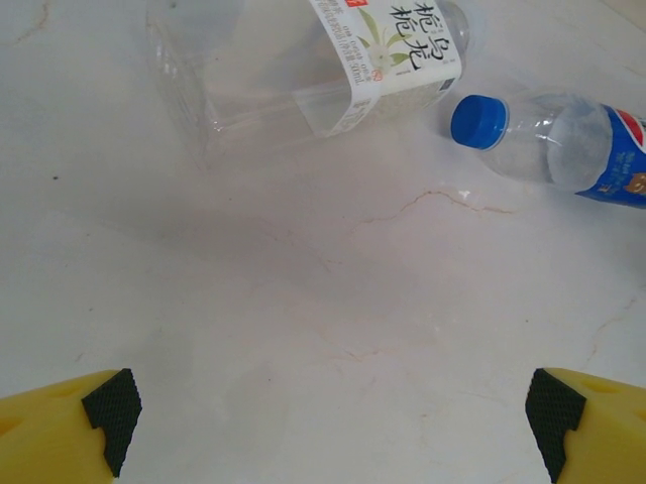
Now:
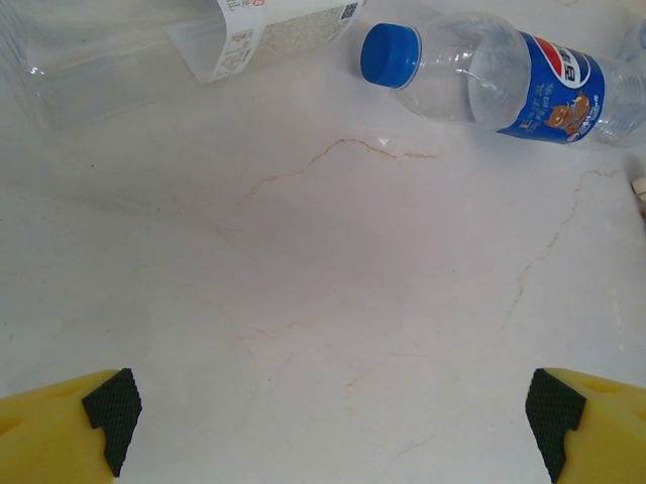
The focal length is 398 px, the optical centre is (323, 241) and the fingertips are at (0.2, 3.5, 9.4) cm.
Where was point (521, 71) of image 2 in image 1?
[602, 140]
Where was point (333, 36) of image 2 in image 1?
[428, 104]
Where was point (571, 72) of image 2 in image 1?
out of view
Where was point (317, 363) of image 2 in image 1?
[396, 390]
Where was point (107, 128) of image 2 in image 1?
[244, 170]
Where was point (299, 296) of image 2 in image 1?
[385, 327]
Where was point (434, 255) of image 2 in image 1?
[508, 304]
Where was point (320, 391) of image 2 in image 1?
[397, 417]
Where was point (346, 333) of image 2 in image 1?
[424, 366]
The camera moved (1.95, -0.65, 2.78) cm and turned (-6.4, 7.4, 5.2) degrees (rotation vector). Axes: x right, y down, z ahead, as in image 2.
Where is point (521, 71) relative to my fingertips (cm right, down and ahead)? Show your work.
In image 1: (602, 140)
Lens distortion: small
Without the rotation = (602, 140) rotated by (6.4, -7.4, -5.2) degrees = (528, 79)
Parallax in y = 79 - 71 = 8 px, too small to triangulate
Depth ≈ 22.6 cm
Right of the camera ≈ 11.4 cm
Down from the camera ≈ -9.8 cm
Offset = (right, down, depth) - fingertips = (11.4, -9.8, 22.6) - (0.2, 3.5, 9.4) = (11.2, -13.3, 13.2) cm
Is that point where the fingertips would close? no
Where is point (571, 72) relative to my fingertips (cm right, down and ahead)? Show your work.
In image 1: out of view, so can't triangulate
Depth ≈ 24.5 cm
Right of the camera ≈ 15.5 cm
Down from the camera ≈ -10.6 cm
Offset = (right, down, depth) - fingertips = (15.5, -10.6, 24.5) - (0.2, 3.5, 9.4) = (15.3, -14.1, 15.1) cm
Is that point where the fingertips would close? no
